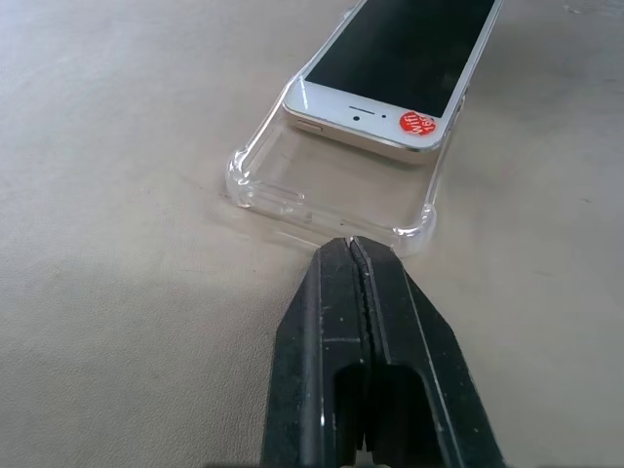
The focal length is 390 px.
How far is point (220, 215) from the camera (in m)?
0.111
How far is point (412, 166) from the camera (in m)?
0.123
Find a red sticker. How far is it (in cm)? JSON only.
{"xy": [414, 124], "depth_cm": 11.8}
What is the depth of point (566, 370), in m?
0.085
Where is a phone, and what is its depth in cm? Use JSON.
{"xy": [382, 90], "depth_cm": 12.7}
